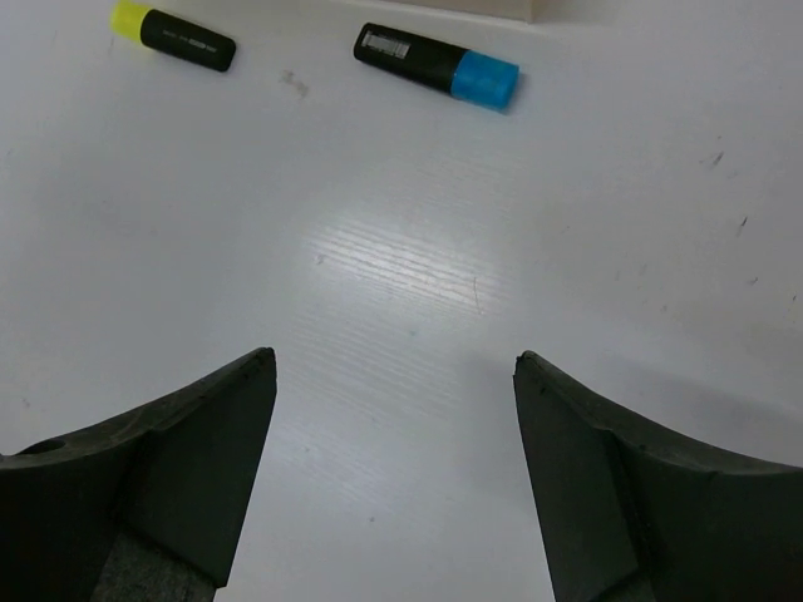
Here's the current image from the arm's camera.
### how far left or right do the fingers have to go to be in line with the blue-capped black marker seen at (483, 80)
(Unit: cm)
Roughly 4.5cm right.

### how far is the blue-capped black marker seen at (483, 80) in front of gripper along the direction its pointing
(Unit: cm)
Approximately 19.3cm.

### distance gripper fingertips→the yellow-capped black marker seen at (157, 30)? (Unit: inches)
Around 13.5in, I'd say.

